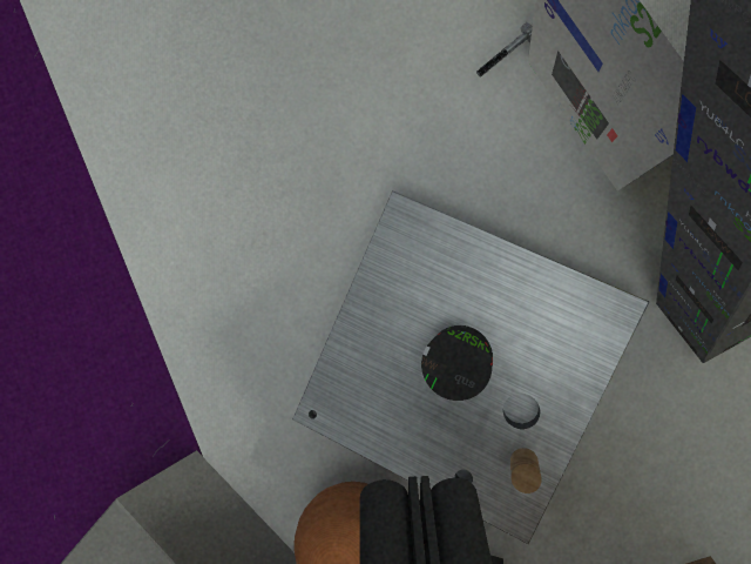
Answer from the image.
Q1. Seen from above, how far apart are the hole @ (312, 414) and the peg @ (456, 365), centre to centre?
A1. Approx. 3.1 inches

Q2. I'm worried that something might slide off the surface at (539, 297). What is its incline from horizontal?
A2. Approx. 0 degrees

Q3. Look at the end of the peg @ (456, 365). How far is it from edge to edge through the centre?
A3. Approx. 1.2 inches

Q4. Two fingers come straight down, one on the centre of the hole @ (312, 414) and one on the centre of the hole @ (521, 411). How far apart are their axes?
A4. Approx. 4.0 inches

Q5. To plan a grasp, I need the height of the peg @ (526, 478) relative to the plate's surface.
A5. Approx. 0.9 inches

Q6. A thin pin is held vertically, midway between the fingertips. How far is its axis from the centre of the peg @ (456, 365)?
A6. Approx. 0.5 inches

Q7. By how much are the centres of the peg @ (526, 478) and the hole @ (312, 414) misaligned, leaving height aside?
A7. Approx. 4.1 inches

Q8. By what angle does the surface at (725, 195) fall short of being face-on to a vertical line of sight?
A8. Approx. 90 degrees

